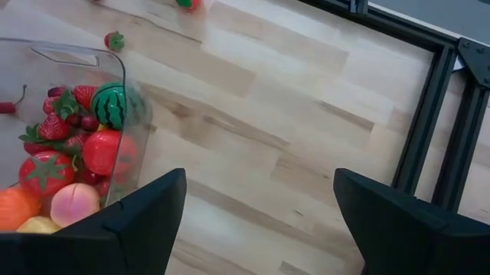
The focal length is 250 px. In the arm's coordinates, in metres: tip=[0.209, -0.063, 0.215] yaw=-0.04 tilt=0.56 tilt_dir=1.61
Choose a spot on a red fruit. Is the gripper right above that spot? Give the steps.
Red fruit: pixel (53, 129)
Going straight down, the gripper lands at: (260, 184)
Error right in the image ~ -0.266 m
Error up in the image ~ 0.068 m
Image right, in the arm's axes = (cos(yaw), sin(yaw)) = (cos(-0.04), sin(-0.04)) = (0.999, -0.040)
Image up, in the arm's axes = (-sin(yaw), cos(yaw)) = (0.040, 0.999)
Move = error right * image right + error up * image up = -0.266 * (0.999, -0.040) + 0.068 * (0.040, 0.999) = (-0.263, 0.079) m
Target = tip + move = (0.209, -0.063) + (-0.263, 0.079) = (-0.054, 0.016) m
Distance to move = sqrt((-0.263)**2 + 0.079**2) = 0.275 m
Lined up (within 0.02 m)? 0.275 >= 0.02, so no
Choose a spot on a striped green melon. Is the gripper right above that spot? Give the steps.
Striped green melon: pixel (112, 109)
Going straight down, the gripper lands at: (260, 184)
Error right in the image ~ -0.177 m
Error up in the image ~ 0.087 m
Image right, in the arm's axes = (cos(yaw), sin(yaw)) = (cos(-0.04), sin(-0.04)) = (0.999, -0.040)
Image up, in the arm's axes = (-sin(yaw), cos(yaw)) = (0.040, 0.999)
Move = error right * image right + error up * image up = -0.177 * (0.999, -0.040) + 0.087 * (0.040, 0.999) = (-0.173, 0.094) m
Target = tip + move = (0.209, -0.063) + (-0.173, 0.094) = (0.036, 0.031) m
Distance to move = sqrt((-0.173)**2 + 0.094**2) = 0.197 m
Lined up (within 0.02 m)? 0.197 >= 0.02, so no
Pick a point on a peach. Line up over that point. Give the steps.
Peach: pixel (75, 205)
Going straight down, the gripper lands at: (260, 184)
Error right in the image ~ -0.215 m
Error up in the image ~ -0.025 m
Image right, in the arm's axes = (cos(yaw), sin(yaw)) = (cos(-0.04), sin(-0.04)) = (0.999, -0.040)
Image up, in the arm's axes = (-sin(yaw), cos(yaw)) = (0.040, 0.999)
Move = error right * image right + error up * image up = -0.215 * (0.999, -0.040) + (-0.025) * (0.040, 0.999) = (-0.216, -0.016) m
Target = tip + move = (0.209, -0.063) + (-0.216, -0.016) = (-0.007, -0.079) m
Distance to move = sqrt((-0.216)**2 + (-0.016)**2) = 0.217 m
Lined up to begin with (within 0.02 m)? 0.217 >= 0.02, so no
